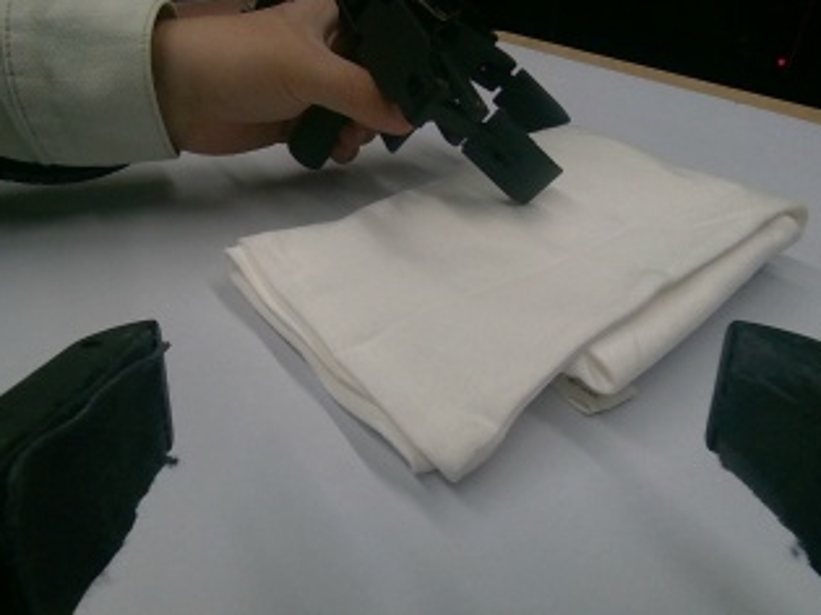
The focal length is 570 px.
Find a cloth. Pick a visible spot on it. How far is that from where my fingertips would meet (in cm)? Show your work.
Where the fingertips would meet: at (434, 334), depth ≈ 11.2 cm
Cloth: at (491, 290), depth ≈ 20.7 cm
Forward = object depth − fingertip depth = 20.7 − 11.2 = 9.5 cm
Right of the fingertips ≈ 2.8 cm
Down from the fingertips ≈ -1.1 cm
Straight-line distance = √(forward² + right² + down²) = √(9.5² + 2.8² + (-1.1)²) = 10.0 cm
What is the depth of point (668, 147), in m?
0.36
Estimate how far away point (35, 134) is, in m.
0.27
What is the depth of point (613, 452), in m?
0.17
